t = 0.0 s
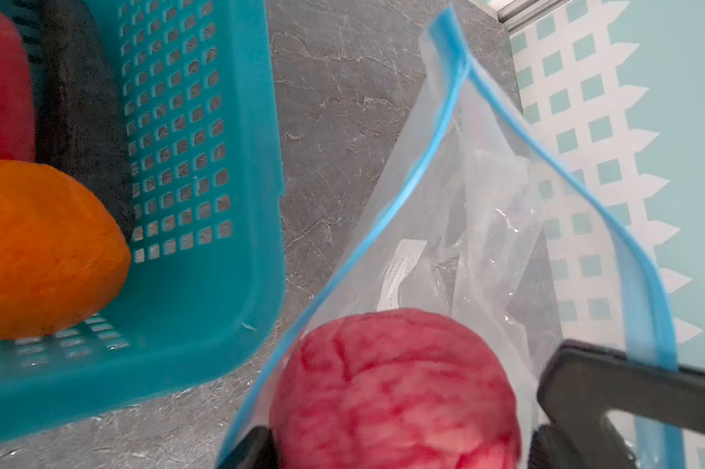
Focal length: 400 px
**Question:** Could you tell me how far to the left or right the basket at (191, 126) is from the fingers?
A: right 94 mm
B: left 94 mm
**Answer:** B

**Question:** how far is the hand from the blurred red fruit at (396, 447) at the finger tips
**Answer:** 18 mm

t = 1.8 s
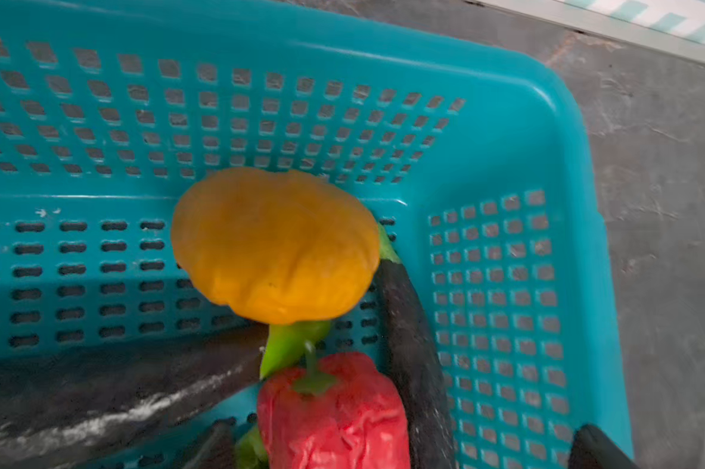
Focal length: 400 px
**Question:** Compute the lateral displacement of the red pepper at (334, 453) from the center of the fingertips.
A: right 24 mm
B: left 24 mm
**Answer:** B

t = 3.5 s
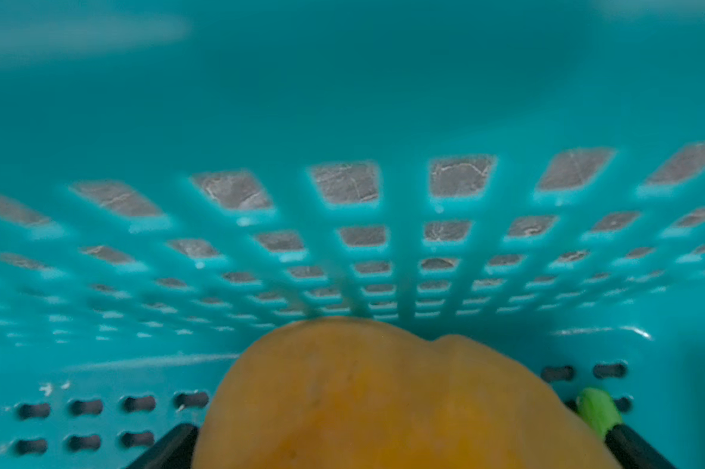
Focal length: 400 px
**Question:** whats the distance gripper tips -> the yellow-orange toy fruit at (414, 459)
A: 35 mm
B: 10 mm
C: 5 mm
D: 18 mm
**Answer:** A

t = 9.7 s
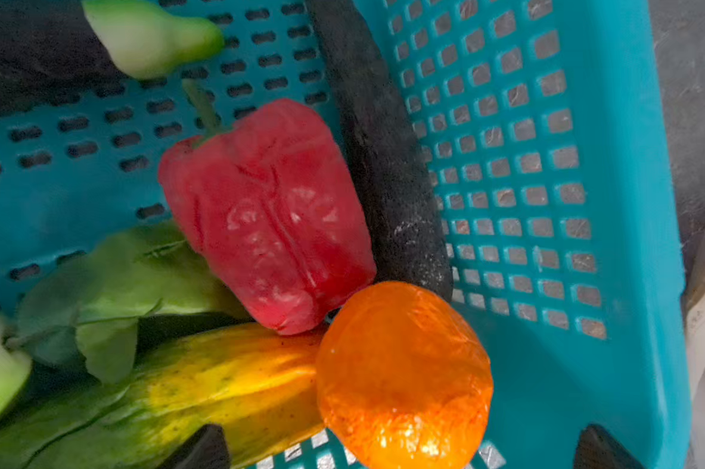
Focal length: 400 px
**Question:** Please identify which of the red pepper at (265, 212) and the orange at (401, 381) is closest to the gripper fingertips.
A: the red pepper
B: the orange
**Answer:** B

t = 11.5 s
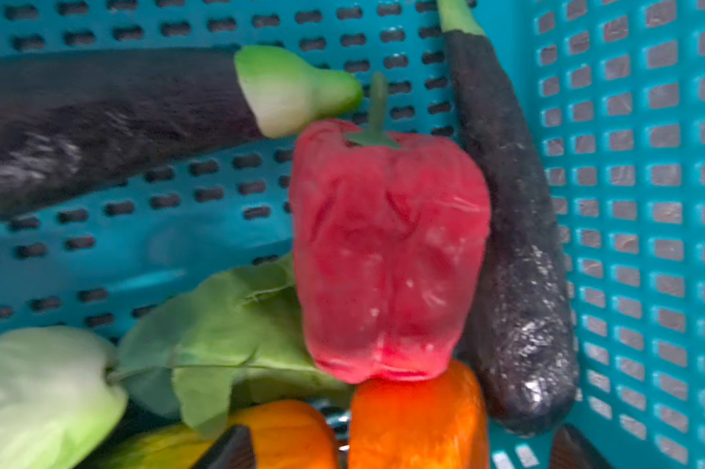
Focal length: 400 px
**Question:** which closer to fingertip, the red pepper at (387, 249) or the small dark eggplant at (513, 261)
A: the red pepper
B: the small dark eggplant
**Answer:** A

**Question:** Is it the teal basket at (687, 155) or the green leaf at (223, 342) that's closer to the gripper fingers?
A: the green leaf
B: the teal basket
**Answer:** A

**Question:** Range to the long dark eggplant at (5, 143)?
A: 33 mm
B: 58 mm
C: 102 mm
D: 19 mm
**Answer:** C

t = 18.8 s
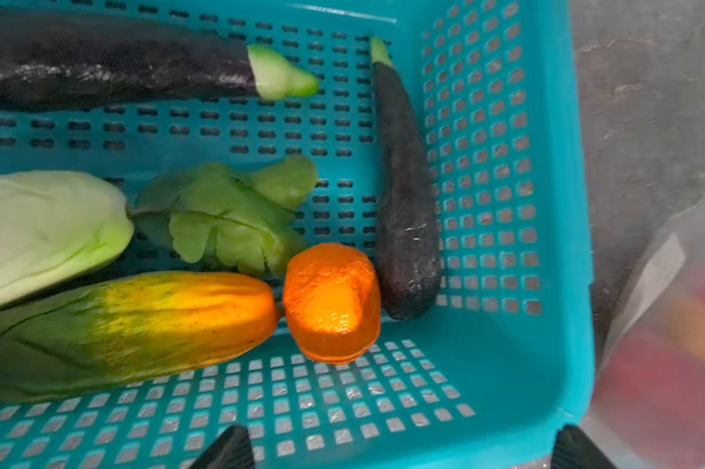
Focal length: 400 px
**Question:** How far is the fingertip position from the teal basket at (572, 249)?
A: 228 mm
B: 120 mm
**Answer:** B

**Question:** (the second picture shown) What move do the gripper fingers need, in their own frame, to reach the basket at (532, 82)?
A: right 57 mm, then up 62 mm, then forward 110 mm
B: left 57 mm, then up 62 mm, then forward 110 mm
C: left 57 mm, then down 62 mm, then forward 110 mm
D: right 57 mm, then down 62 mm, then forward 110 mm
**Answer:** A

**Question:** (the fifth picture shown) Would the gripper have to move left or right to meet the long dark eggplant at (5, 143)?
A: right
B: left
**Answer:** B

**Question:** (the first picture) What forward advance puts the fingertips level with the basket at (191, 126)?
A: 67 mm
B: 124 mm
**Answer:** B

